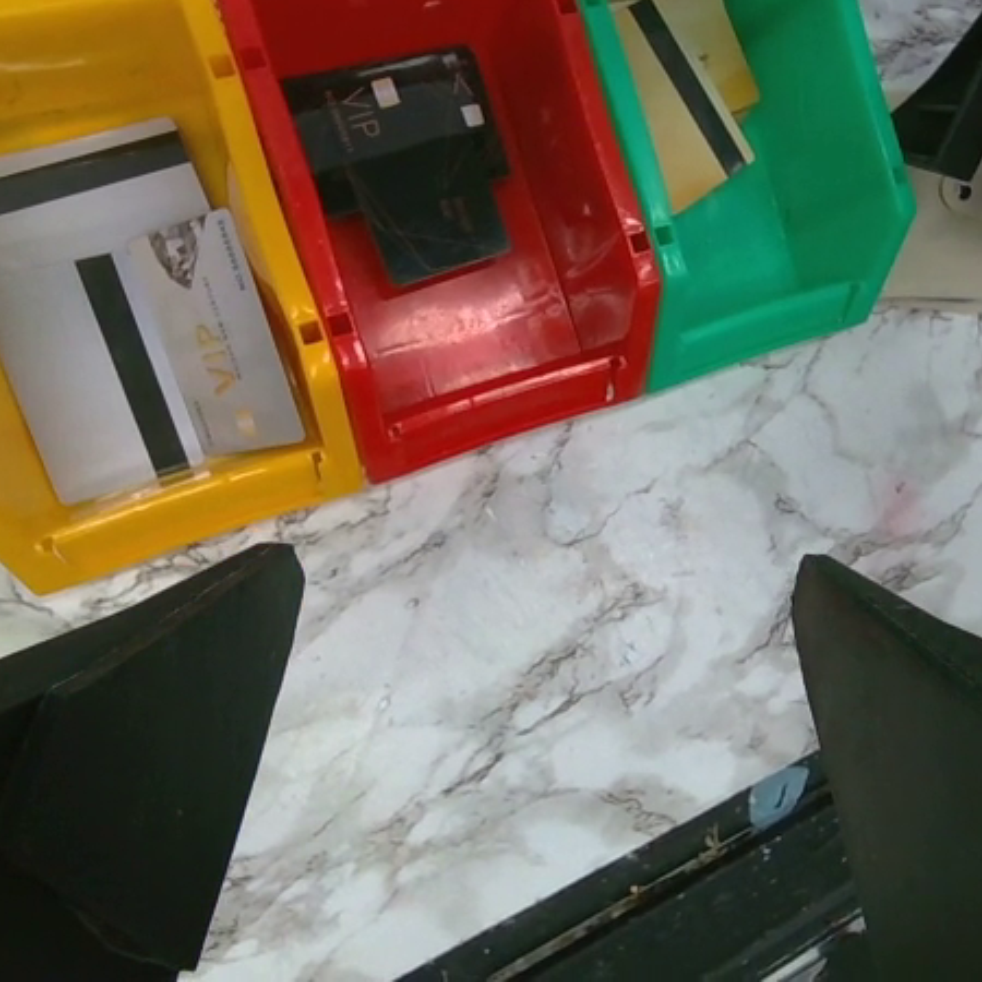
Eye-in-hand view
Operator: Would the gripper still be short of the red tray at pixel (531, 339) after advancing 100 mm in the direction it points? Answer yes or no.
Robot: yes
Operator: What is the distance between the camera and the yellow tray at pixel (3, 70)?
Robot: I'd say 270 mm.
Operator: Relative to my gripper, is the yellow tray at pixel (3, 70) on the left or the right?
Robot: Looks like left.
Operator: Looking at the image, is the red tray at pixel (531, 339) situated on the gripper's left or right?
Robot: Confirmed: left.
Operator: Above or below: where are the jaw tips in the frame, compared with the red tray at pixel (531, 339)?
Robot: The jaw tips appear below the red tray at pixel (531, 339) in the frame.
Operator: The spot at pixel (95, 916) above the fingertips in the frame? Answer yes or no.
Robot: No.
